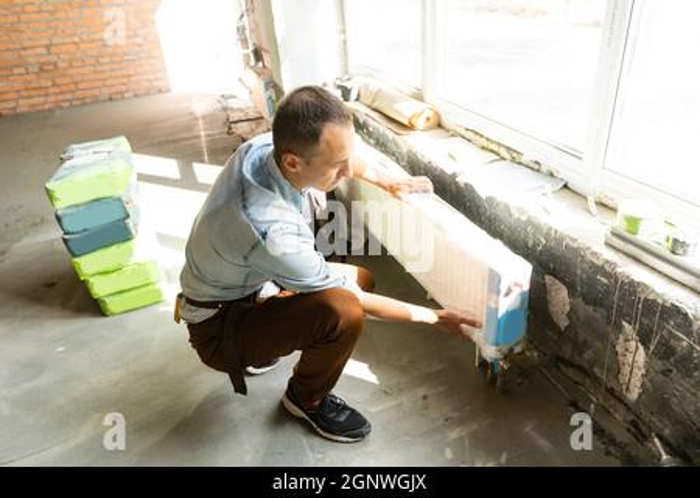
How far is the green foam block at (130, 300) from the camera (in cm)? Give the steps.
Endpoints: (100, 308), (162, 291)
Real size ≈ 30.1 cm
Size in the image = √((162 - 100)² + (308 - 291)²) = 64 px
Focal length ≈ 500 px
Distance from the camera = focal length · real size / size in the image = 500 · 30.1 / 64 = 235.2 cm
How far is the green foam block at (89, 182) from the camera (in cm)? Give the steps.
Endpoints: (44, 189), (135, 170)
Real size ≈ 38.6 cm
Size in the image = √((135 - 44)² + (189 - 170)²) = 93 px
Distance from the camera = focal length · real size / size in the image = 500 · 38.6 / 93 = 207.5 cm
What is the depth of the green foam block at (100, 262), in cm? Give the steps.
Endpoints: (73, 267), (136, 247)
Real size ≈ 28.7 cm
Size in the image = √((136 - 73)² + (267 - 247)²) = 66 px
Distance from the camera = focal length · real size / size in the image = 500 · 28.7 / 66 = 217.4 cm
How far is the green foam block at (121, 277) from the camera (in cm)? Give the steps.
Endpoints: (87, 289), (156, 269)
Real size ≈ 32.3 cm
Size in the image = √((156 - 87)² + (289 - 269)²) = 72 px
Distance from the camera = focal length · real size / size in the image = 500 · 32.3 / 72 = 224.3 cm
